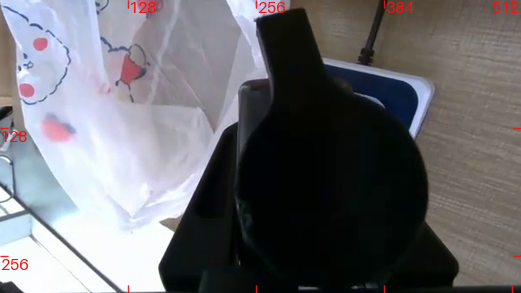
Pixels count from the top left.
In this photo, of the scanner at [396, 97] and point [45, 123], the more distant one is point [45, 123].
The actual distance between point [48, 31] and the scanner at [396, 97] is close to 262 mm.
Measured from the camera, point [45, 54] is 231 mm away.
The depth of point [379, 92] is 142 mm.
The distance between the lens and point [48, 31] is 223 mm.
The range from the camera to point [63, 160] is 257 mm.
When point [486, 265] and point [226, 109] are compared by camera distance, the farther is point [226, 109].
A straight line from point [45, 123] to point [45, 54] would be 63 mm long.
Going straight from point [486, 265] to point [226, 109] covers 233 mm.
